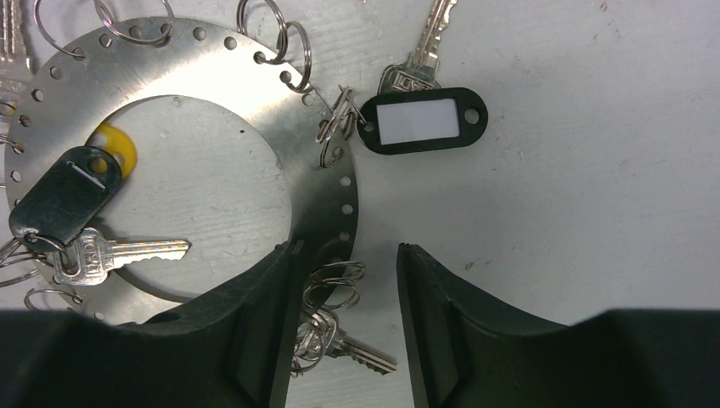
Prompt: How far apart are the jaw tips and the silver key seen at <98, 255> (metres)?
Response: 0.107 metres

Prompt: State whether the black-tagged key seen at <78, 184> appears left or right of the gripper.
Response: Left

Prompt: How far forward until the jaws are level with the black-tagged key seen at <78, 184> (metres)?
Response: 0.014 metres

